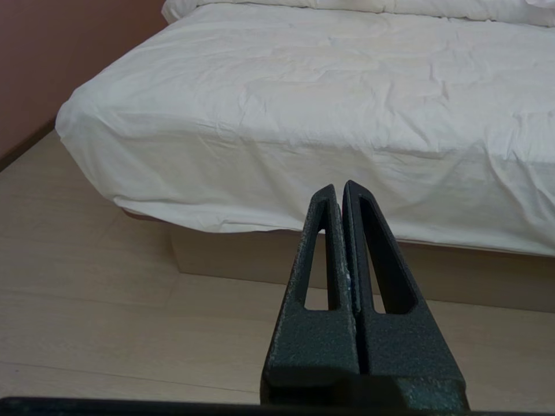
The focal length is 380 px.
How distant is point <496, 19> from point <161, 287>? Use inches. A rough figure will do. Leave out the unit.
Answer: 60
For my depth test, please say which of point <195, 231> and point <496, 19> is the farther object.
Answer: point <496, 19>
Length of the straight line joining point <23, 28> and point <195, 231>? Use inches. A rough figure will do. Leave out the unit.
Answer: 51
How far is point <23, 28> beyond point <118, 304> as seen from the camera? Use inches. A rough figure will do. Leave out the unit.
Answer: 22
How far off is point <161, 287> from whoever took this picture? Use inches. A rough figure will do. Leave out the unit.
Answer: 44
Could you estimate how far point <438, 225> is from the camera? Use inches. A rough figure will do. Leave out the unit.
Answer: 32
